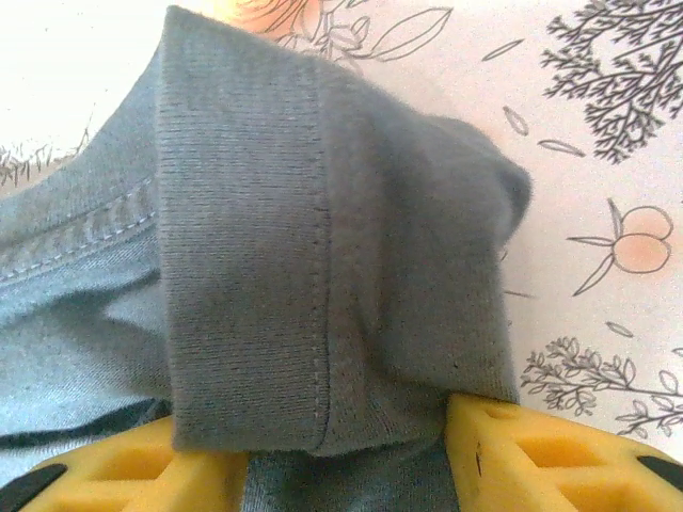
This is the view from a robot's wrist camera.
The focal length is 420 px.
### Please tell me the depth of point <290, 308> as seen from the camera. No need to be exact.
7 cm

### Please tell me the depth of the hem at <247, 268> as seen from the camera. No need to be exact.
7 cm

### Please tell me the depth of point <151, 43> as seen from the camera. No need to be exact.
12 cm

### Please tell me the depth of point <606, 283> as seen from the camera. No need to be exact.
9 cm

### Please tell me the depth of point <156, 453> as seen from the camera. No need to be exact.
7 cm

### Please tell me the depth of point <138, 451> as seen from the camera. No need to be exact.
7 cm

